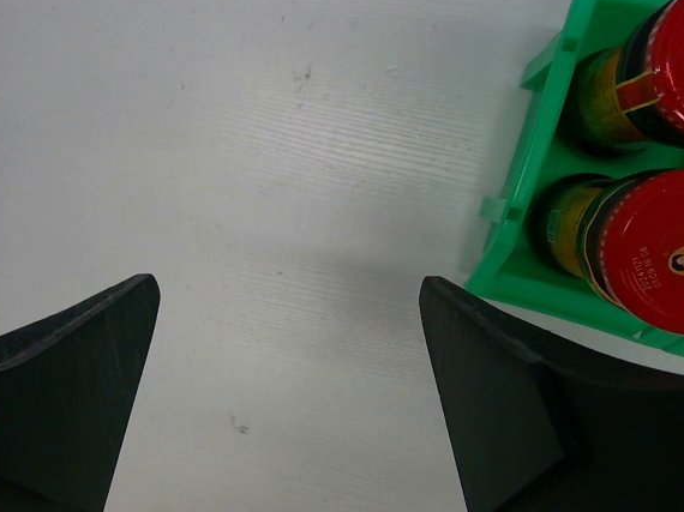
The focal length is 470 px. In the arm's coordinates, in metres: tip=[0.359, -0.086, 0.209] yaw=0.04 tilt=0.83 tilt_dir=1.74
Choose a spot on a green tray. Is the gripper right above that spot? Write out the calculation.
Green tray: at (607, 7)
Where the gripper would land: (337, 238)
Offset right in the image ≈ 0.142 m
Offset up in the image ≈ 0.124 m
Image right, in the arm's axes = (cos(yaw), sin(yaw)) = (cos(0.04), sin(0.04)) = (0.999, 0.040)
Image up, in the arm's axes = (-sin(yaw), cos(yaw)) = (-0.040, 0.999)
Move = offset right × image right + offset up × image up = 0.142 × (0.999, 0.040) + 0.124 × (-0.040, 0.999) = (0.137, 0.130) m
Goal = tip + move = (0.359, -0.086) + (0.137, 0.130) = (0.496, 0.044) m
Length of the move = √(0.137² + 0.130²) = 0.189 m
Lined up (within 0.02 m)? 0.189 ≥ 0.02, so no
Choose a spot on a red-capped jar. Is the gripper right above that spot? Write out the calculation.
Red-capped jar: at (621, 235)
Where the gripper would land: (337, 238)
Offset right in the image ≈ 0.123 m
Offset up in the image ≈ 0.013 m
Image right, in the arm's axes = (cos(yaw), sin(yaw)) = (cos(0.04), sin(0.04)) = (0.999, 0.040)
Image up, in the arm's axes = (-sin(yaw), cos(yaw)) = (-0.040, 0.999)
Move = offset right × image right + offset up × image up = 0.123 × (0.999, 0.040) + 0.013 × (-0.040, 0.999) = (0.122, 0.018) m
Goal = tip + move = (0.359, -0.086) + (0.122, 0.018) = (0.481, -0.068) m
Length of the move = √(0.122² + 0.018²) = 0.123 m
Lined up (within 0.02 m)? 0.123 ≥ 0.02, so no
